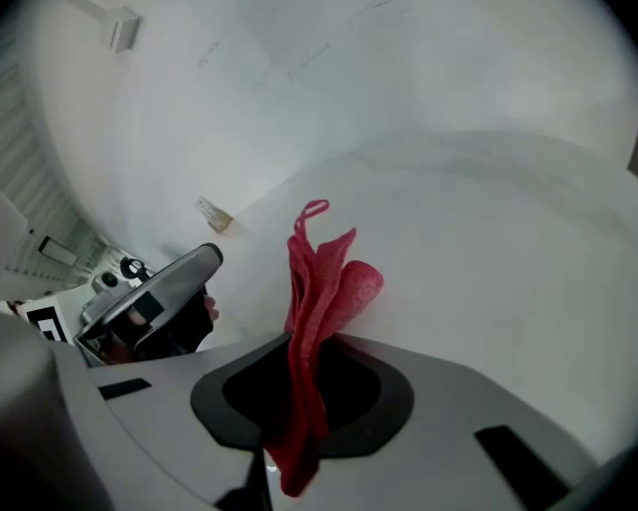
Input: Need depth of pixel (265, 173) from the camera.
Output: 39.5 centimetres
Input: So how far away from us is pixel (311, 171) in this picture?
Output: 36.8 centimetres
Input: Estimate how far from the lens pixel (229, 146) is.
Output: 33.5 centimetres
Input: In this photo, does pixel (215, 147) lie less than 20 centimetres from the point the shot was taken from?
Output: no
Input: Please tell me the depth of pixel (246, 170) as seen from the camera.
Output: 39.2 centimetres
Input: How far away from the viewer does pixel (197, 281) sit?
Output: 12.0 centimetres
